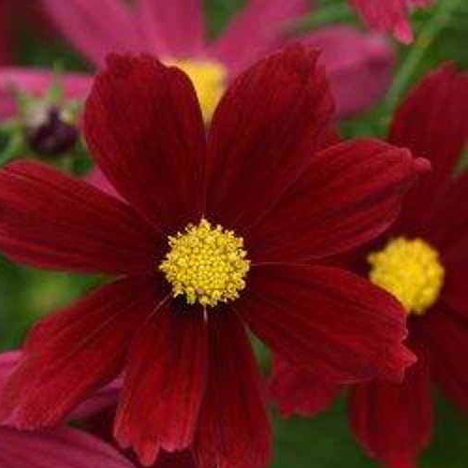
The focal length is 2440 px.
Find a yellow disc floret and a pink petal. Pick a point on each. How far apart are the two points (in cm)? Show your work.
Yellow disc floret: at (206, 264), depth ≈ 38.1 cm
Pink petal: at (54, 463), depth ≈ 38.1 cm
Offset across the image ≈ 3.9 cm
Depth offset = 38.1 - 38.1 = 0.0 cm
Distance = √(offset across the image² + depth offset²) = √(3.9² + 0.0²) = 3.9 cm
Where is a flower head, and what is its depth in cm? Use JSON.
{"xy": [188, 206], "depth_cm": 38.4}
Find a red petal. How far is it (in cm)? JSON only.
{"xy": [232, 409], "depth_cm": 37.7}
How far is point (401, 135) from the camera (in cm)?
39.7
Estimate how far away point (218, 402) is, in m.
0.38
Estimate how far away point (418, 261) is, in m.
0.41
